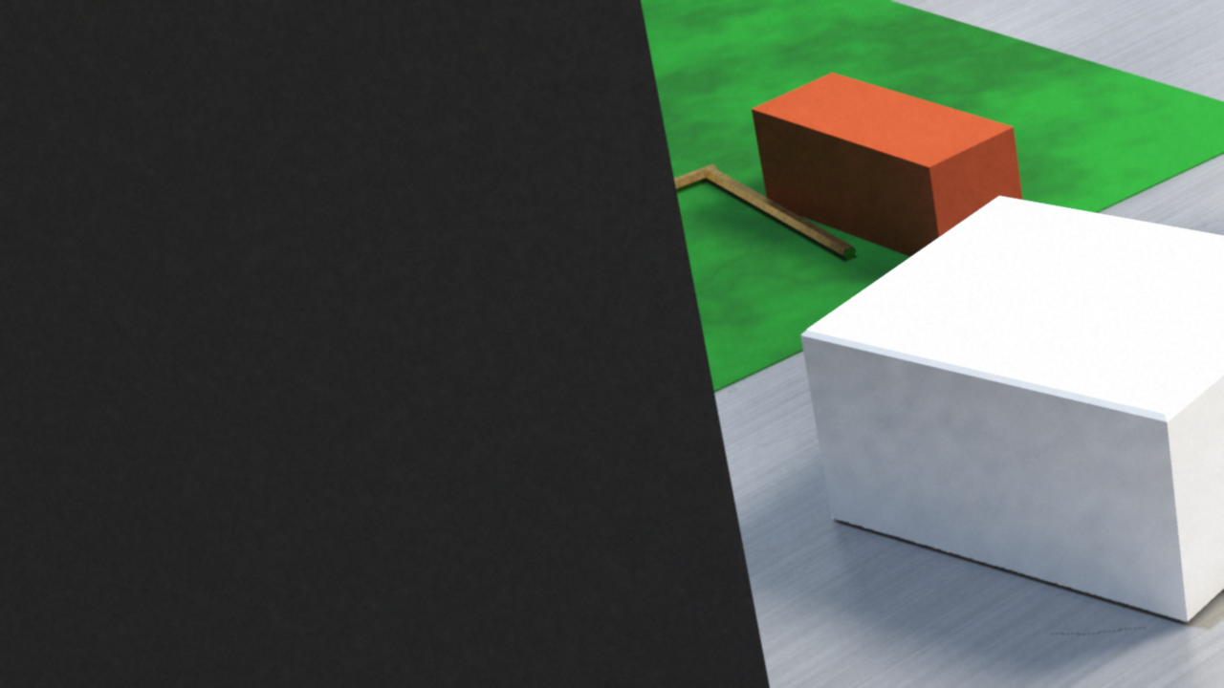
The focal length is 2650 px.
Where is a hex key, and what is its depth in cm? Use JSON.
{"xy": [766, 207], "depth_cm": 55.4}
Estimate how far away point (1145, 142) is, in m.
0.553
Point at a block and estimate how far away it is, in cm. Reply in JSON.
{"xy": [882, 161], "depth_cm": 52.0}
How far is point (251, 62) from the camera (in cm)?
24.1
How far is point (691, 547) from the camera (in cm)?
29.0
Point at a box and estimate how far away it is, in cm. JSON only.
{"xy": [1038, 402], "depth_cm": 39.6}
